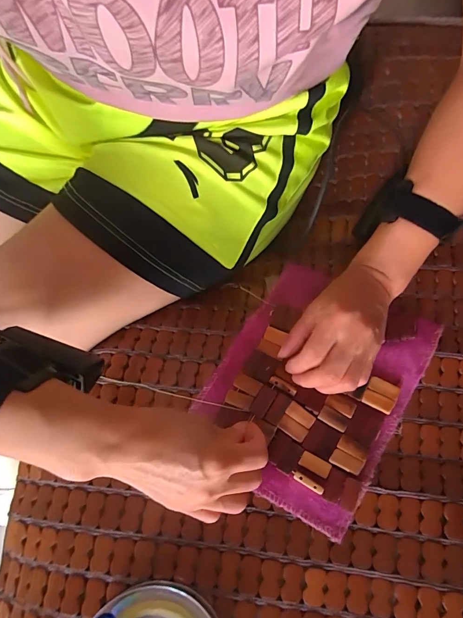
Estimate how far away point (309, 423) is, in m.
0.305
